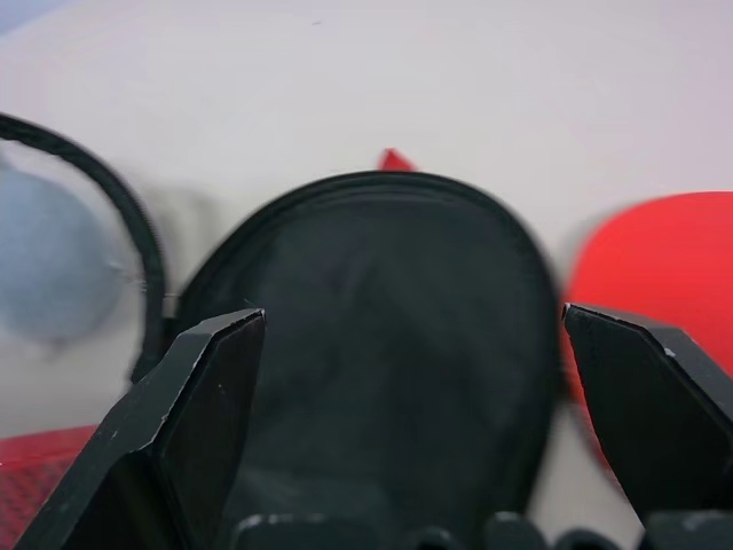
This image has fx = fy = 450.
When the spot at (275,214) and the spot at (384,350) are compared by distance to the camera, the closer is the spot at (384,350).
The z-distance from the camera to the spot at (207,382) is 2.7 inches.
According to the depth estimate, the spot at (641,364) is 2.9 inches from the camera.
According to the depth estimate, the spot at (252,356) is 3.6 inches from the camera.
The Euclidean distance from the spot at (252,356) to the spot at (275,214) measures 6.3 inches.
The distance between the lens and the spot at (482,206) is 9.0 inches.
